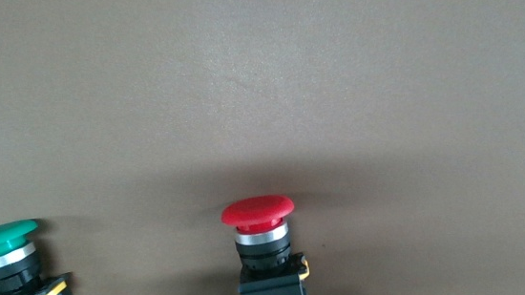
Operator: What's the depth of the red cap in this frame? Give it in inches. A rough figure will do. Number only.
Robot: 7
